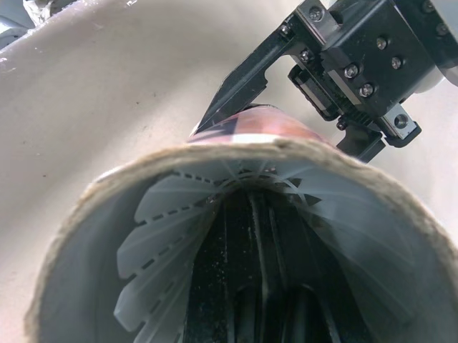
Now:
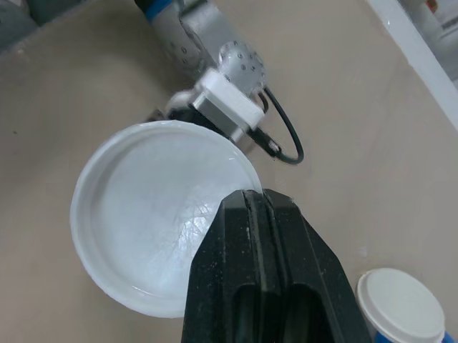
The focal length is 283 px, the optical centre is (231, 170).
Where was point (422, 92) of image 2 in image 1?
out of view
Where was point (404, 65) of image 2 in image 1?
out of view
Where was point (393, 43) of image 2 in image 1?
out of view
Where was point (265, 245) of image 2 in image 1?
on the gripper
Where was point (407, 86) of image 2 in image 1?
out of view
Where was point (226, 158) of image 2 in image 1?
moved
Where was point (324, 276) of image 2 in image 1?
on the gripper
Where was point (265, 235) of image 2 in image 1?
on the gripper
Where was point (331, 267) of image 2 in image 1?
on the gripper
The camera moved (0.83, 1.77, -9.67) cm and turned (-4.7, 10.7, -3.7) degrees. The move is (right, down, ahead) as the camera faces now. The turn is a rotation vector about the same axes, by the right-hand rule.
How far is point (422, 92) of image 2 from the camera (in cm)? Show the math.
Same point in image 1: out of view, so can't triangulate
Depth by eye ≈ 54.0 cm
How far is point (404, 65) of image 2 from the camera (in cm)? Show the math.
Same point in image 1: out of view, so can't triangulate
Depth by eye ≈ 52.6 cm
